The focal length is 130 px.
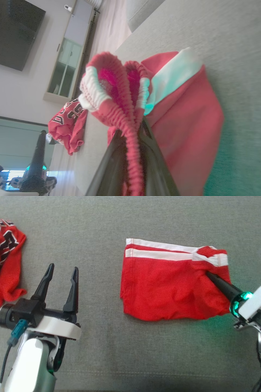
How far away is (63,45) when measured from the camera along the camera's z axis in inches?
88.99

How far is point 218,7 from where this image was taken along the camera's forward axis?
0.163 m

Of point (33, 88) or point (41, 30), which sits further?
point (41, 30)

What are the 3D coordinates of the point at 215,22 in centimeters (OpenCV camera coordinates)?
(10.0, -8.9, 16.0)

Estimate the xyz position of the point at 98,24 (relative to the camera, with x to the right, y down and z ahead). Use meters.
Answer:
(-0.626, -1.422, 2.711)

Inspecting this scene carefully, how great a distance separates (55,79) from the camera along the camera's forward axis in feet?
7.021

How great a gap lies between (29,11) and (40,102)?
155.8cm

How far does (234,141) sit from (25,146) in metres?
2.755

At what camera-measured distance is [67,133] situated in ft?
1.517

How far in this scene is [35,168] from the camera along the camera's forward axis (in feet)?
0.838

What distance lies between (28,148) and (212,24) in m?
2.765

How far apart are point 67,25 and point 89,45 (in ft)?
1.734

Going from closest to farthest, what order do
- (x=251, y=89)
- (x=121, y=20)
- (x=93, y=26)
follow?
1. (x=251, y=89)
2. (x=121, y=20)
3. (x=93, y=26)

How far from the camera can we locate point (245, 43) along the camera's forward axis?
125mm

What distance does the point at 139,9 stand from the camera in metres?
0.487

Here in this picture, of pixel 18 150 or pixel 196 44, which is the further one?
pixel 18 150

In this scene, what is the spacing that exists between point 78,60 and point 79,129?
2.177 m

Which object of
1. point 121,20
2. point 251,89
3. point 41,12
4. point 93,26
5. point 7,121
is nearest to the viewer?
point 251,89

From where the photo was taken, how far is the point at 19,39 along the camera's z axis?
2.124 metres

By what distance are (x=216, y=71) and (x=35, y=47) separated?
2.894 metres

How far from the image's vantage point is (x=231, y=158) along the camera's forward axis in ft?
0.358

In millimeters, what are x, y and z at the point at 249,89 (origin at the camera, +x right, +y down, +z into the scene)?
(103, -8, 112)

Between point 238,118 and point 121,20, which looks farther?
point 121,20
